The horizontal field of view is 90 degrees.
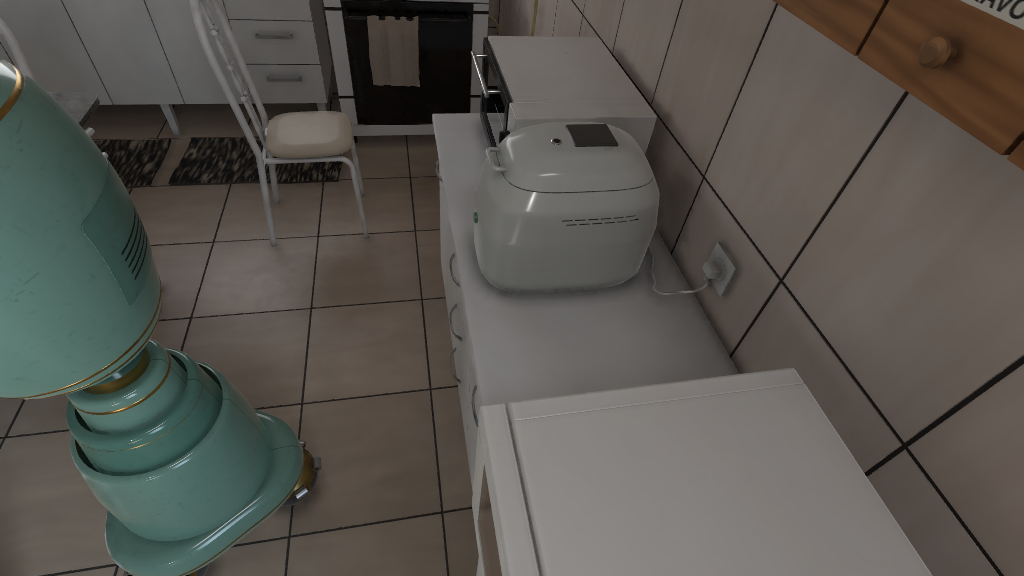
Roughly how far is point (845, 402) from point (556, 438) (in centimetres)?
53.7

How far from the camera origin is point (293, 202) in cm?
251.6

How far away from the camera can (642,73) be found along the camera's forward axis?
4.532 ft

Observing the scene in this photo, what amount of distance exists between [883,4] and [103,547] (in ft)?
6.607

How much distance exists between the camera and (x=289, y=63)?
2.636m

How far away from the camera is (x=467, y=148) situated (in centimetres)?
155.2

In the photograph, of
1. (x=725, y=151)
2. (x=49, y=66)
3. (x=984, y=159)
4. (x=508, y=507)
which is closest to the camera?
(x=508, y=507)

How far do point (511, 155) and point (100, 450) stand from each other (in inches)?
39.07

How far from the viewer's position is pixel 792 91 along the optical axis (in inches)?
34.02

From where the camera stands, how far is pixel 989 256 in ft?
1.937

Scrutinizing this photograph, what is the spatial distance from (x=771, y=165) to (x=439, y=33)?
2074mm

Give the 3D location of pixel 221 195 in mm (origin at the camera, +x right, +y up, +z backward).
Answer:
(-1411, 449, -2505)

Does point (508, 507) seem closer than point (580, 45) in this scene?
Yes

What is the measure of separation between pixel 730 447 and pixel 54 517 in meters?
1.854

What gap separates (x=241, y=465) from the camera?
1.228m

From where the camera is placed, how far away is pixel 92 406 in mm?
965

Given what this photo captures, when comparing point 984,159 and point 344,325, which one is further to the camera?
point 344,325

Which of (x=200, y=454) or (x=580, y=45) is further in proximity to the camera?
(x=580, y=45)

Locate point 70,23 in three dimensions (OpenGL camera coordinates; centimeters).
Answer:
(-200.1, 119.9, -233.8)

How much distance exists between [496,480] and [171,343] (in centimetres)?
186.0

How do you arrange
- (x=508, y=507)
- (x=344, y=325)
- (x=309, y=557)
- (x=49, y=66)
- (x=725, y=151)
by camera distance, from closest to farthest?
1. (x=508, y=507)
2. (x=725, y=151)
3. (x=309, y=557)
4. (x=344, y=325)
5. (x=49, y=66)

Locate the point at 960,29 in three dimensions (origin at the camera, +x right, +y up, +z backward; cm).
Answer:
(36.2, 20.9, -41.7)

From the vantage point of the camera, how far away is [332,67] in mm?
3172
